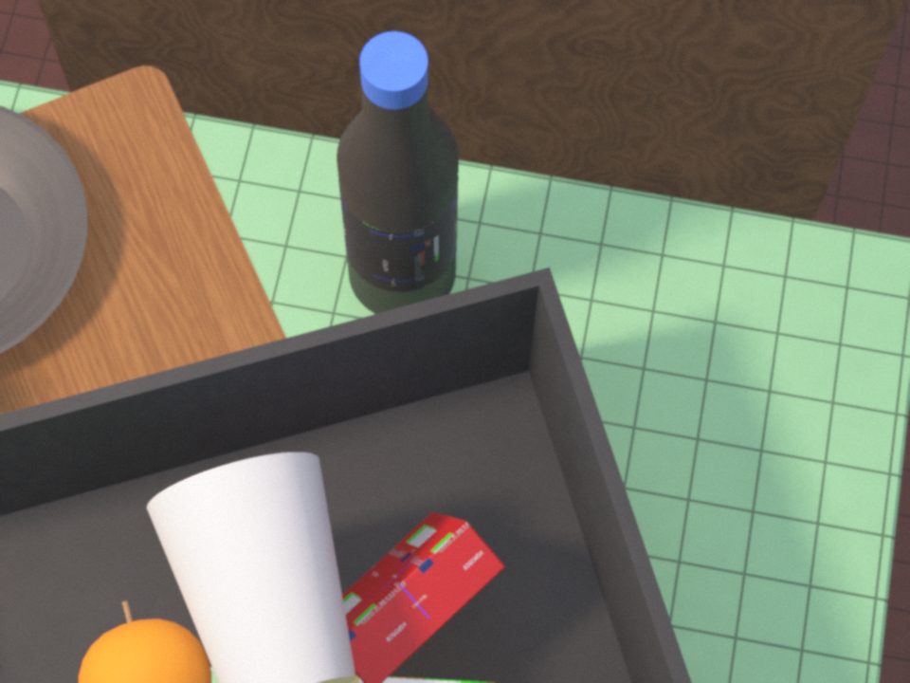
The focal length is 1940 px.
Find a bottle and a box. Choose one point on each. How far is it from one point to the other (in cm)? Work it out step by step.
Bottle: pixel (398, 182), depth: about 92.5 cm
Box: pixel (414, 593), depth: about 92.7 cm
Offset in the image plane: about 19.6 cm
Depth offset = 92.7 - 92.5 = 0.2 cm
Total distance = sqrt(offset in the image plane^2 + depth offset^2) = sqrt(19.6^2 + 0.2^2) = 19.6 cm
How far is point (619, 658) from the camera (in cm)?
99.6
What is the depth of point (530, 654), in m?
0.997
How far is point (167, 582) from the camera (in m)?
1.009
